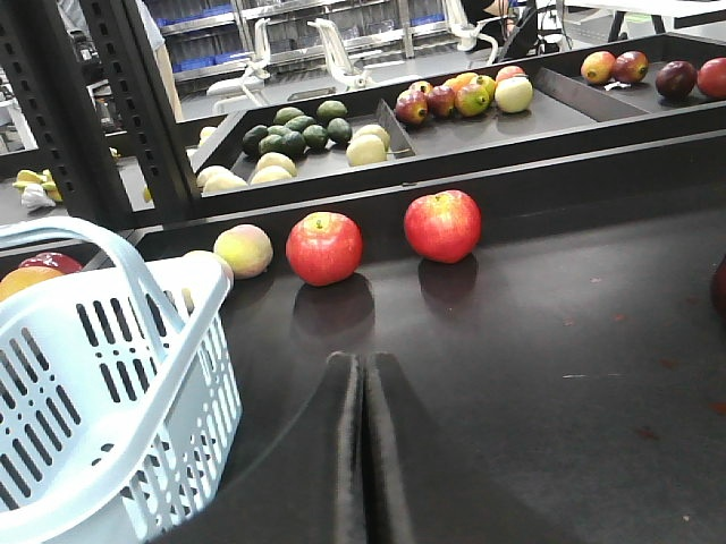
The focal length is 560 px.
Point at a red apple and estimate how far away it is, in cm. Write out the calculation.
Pixel: (442, 221)
Edge pixels: (407, 236), (481, 219)
Size in pixels = √((481 − 407)² + (236 − 219)²) = 76 px
True size ≈ 9.5 cm
Depth = focal length × true size ÷ size in pixels = 560 × 9.5 ÷ 76 = 70.0 cm
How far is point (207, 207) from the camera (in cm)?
91.4
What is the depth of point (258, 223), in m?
0.815
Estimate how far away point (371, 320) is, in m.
0.636
